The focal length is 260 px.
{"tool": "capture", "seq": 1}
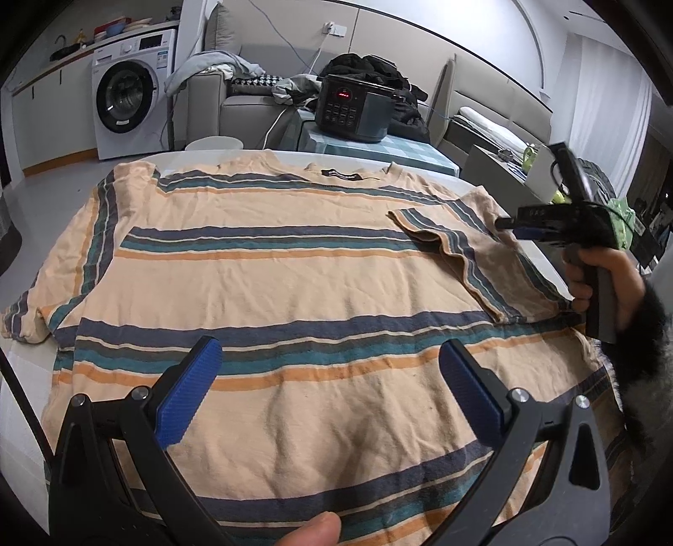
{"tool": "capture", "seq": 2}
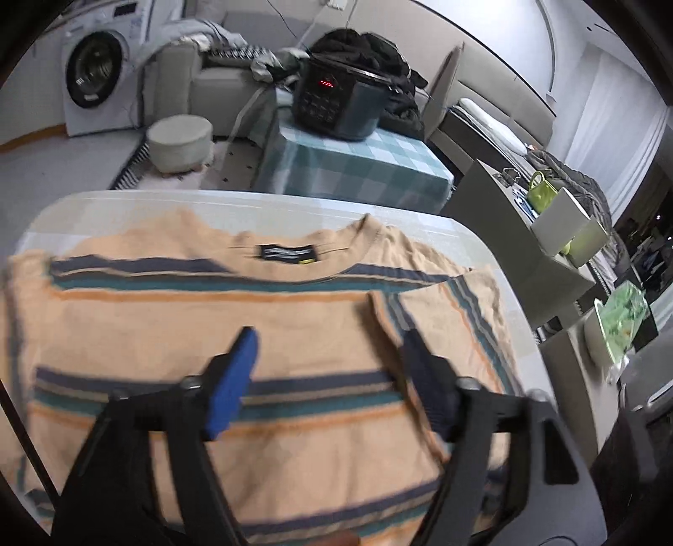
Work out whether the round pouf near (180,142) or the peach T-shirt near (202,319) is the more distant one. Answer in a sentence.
My answer is the round pouf.
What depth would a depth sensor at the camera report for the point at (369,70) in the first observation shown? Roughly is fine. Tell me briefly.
About 152 cm.
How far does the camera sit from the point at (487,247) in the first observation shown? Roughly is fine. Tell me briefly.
Looks like 33 cm.
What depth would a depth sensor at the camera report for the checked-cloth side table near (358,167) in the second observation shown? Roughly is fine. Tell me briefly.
Estimated at 78 cm.
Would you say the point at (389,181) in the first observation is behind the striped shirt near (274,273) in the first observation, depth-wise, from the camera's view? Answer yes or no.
Yes
